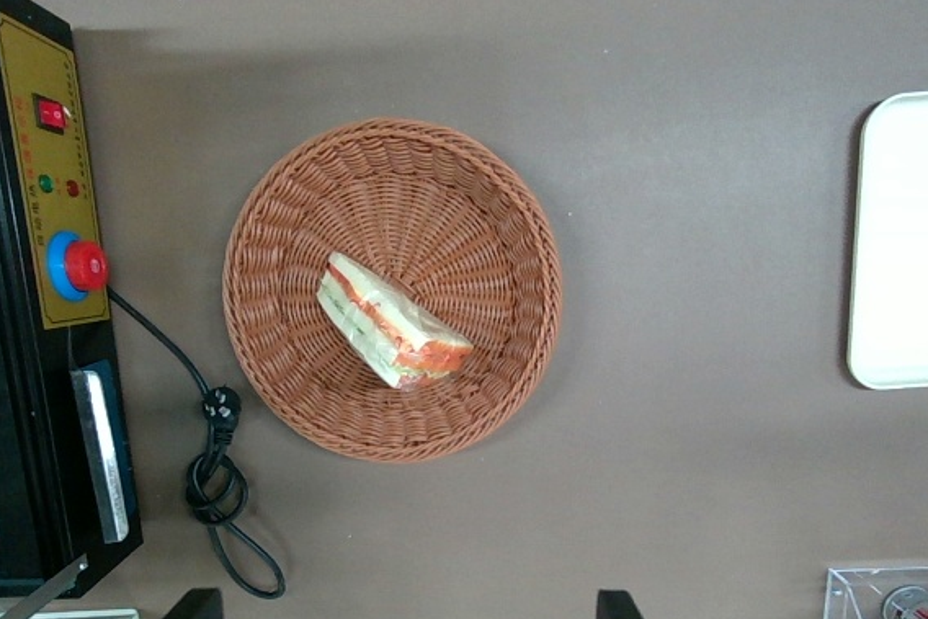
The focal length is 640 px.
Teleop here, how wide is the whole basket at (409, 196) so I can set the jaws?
28.9 cm
